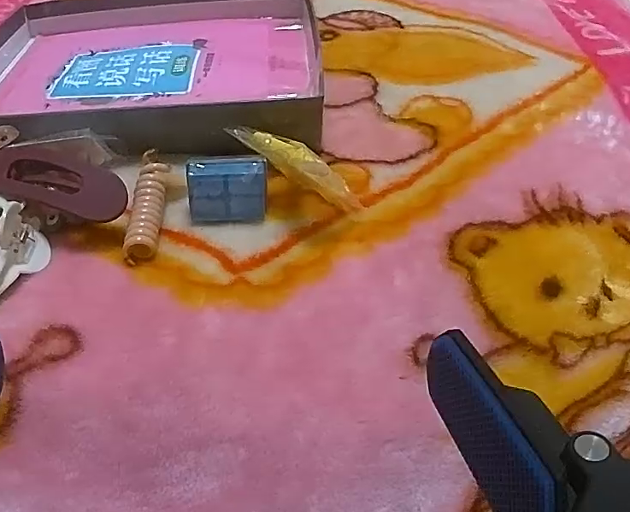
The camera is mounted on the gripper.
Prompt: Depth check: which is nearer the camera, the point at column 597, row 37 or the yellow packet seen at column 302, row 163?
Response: the yellow packet seen at column 302, row 163

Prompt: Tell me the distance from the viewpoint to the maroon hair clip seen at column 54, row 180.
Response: approximately 26.3cm

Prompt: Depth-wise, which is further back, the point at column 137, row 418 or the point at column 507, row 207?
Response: the point at column 507, row 207

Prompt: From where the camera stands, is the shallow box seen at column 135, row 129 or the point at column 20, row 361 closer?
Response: the point at column 20, row 361

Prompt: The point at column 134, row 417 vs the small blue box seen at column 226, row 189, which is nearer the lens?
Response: the point at column 134, row 417

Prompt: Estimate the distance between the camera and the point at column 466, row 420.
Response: approximately 10.1cm

